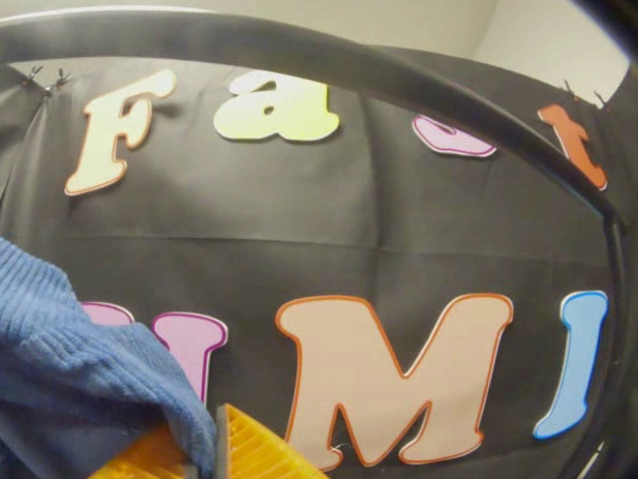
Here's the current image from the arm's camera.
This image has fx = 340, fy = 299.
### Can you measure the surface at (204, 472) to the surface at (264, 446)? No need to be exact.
About 23 mm.

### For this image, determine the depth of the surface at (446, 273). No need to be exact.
About 467 mm.

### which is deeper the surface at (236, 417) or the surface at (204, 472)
The surface at (236, 417).

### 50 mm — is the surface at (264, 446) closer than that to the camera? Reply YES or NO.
NO.

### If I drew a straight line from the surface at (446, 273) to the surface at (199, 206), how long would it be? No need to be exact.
About 405 mm.

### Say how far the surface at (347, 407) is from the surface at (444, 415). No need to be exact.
About 152 mm.

